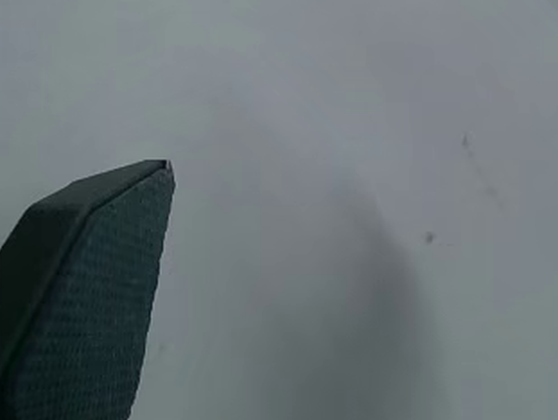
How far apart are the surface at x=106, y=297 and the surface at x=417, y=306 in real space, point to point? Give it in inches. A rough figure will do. 3
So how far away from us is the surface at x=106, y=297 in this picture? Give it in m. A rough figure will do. 0.08
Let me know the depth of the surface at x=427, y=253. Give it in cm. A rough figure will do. 14
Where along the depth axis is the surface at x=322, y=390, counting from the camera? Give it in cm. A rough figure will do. 13
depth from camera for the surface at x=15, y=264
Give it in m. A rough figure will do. 0.07
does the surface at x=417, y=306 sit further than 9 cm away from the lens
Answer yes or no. Yes
